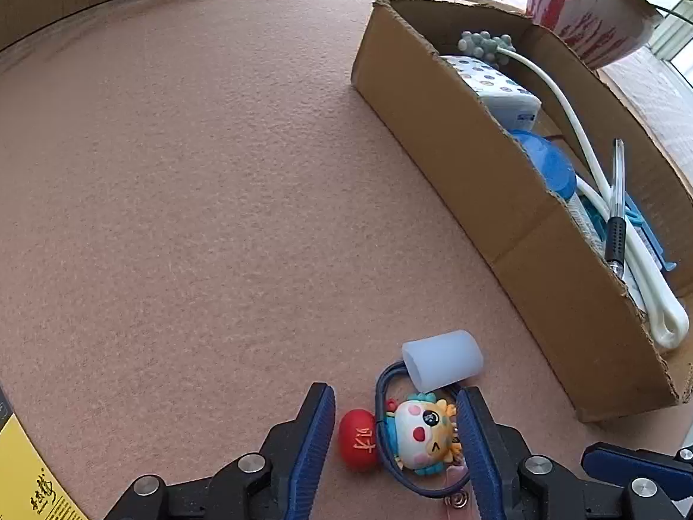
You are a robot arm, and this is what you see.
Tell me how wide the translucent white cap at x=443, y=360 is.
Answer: 21 mm
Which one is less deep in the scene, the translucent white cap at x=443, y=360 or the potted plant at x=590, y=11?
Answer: the translucent white cap
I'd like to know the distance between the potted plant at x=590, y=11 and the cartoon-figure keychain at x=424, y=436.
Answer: 423 mm
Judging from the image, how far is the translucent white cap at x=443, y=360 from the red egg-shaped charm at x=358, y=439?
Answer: 47 mm
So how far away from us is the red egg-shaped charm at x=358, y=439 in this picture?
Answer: 122 mm
